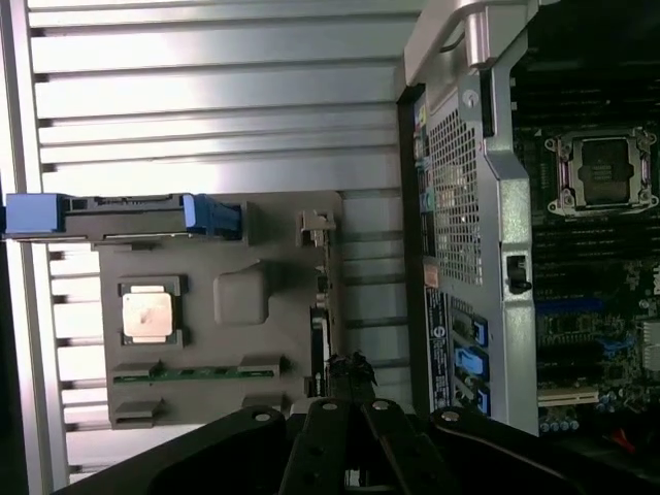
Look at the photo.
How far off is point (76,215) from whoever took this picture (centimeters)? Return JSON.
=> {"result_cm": 21.2}
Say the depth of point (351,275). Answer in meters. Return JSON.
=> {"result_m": 0.375}
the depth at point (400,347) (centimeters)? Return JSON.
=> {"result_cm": 37.8}
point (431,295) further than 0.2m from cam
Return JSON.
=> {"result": true}
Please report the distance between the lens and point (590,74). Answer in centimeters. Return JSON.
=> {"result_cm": 35.2}
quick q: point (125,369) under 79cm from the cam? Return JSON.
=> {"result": true}
